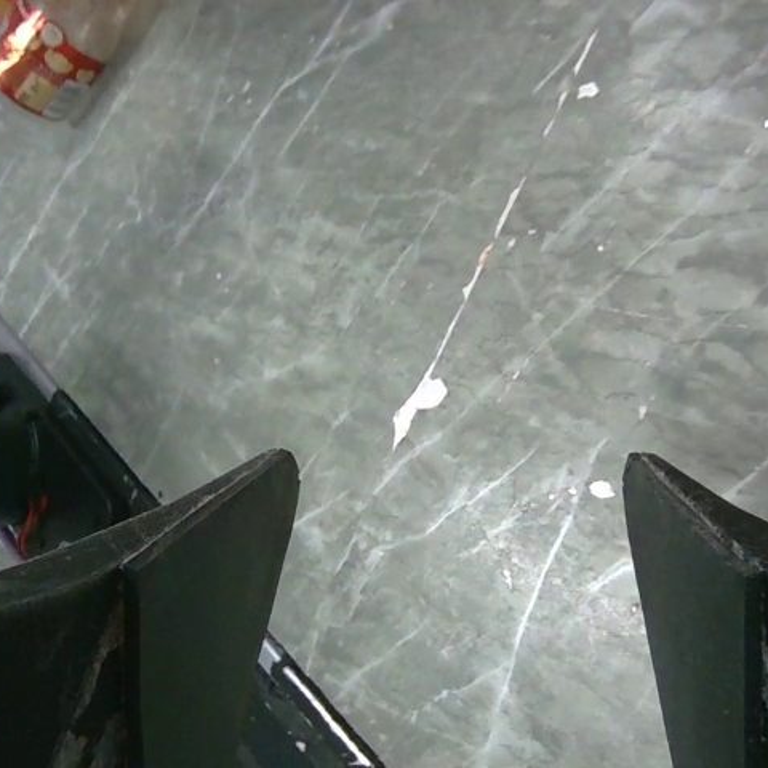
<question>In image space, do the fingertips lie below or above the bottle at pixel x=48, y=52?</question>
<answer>below</answer>
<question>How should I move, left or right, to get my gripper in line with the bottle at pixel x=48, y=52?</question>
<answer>left</answer>
